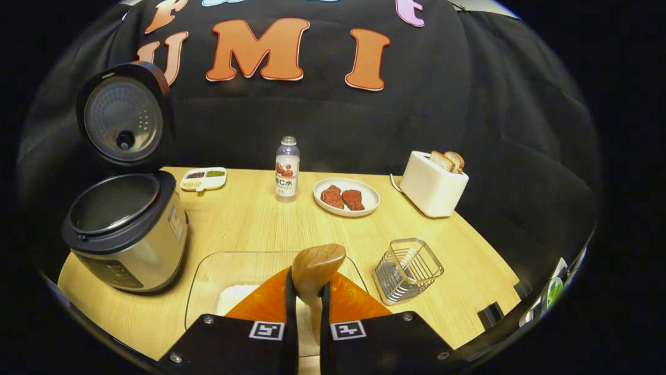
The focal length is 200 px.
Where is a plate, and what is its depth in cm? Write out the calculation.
Location: (370, 199)
Edges: (313, 192), (379, 203)
Span in pixels = √((379 - 313)² + (203 - 192)²) = 67 px
Physical span ≈ 21.1 cm
Depth = focal length × physical span / span in pixels = 200 × 21.1 / 67 = 63.0 cm
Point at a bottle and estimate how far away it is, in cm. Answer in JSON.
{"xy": [288, 154], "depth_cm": 52.0}
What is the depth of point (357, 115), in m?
0.72
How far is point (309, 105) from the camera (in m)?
0.69
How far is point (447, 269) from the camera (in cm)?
30.8
